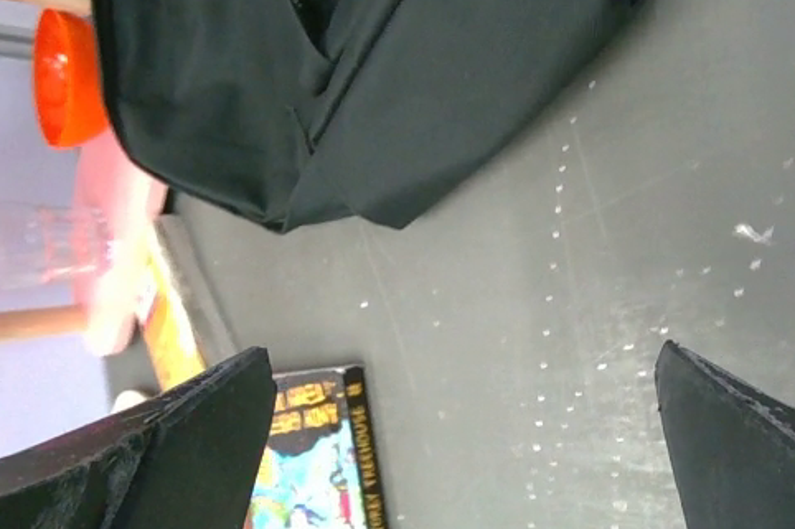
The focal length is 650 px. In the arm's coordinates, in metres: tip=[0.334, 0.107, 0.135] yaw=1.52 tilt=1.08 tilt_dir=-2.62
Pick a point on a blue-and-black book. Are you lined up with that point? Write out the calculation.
Blue-and-black book: at (312, 528)
Spot straight below the gripper: (704, 320)
Error right in the picture: about -0.249 m
Error up in the picture: about -0.152 m
Picture right, in the arm's axes = (cos(yaw), sin(yaw)) = (cos(1.52), sin(1.52)) = (0.051, 0.999)
Picture up, in the arm's axes = (-sin(yaw), cos(yaw)) = (-0.999, 0.051)
Move = error right * picture right + error up * picture up = -0.249 * (0.051, 0.999) + (-0.152) * (-0.999, 0.051) = (0.139, -0.257) m
New position = tip + move = (0.334, 0.107) + (0.139, -0.257) = (0.473, -0.150) m
Length of the move = sqrt(0.139^2 + (-0.257)^2) = 0.292 m
Lined up (within 0.02 m)? 0.292 >= 0.02, so no
